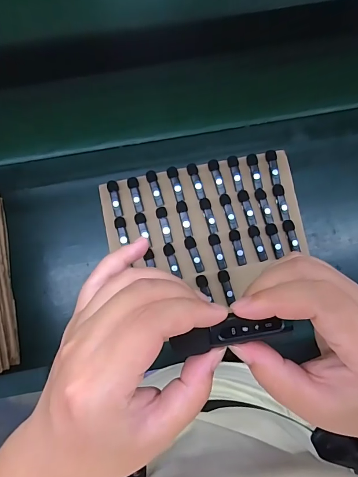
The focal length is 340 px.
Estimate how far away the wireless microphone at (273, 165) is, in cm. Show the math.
Edges: (270, 150), (275, 184)
Actual size parallel to the image plane ≈ 6.4 cm
Apparent size = √((275 − 270)² + (184 − 150)²) = 34 px
Distance = focal length × actual size / apparent size = 340 × 6.4 / 34 = 64.0 cm
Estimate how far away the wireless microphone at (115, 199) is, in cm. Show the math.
Edges: (111, 180), (120, 216)
Actual size parallel to the image plane ≈ 6.7 cm
Apparent size = √((120 − 111)² + (216 − 180)²) = 37 px
Distance = focal length × actual size / apparent size = 340 × 6.7 / 37 = 61.6 cm
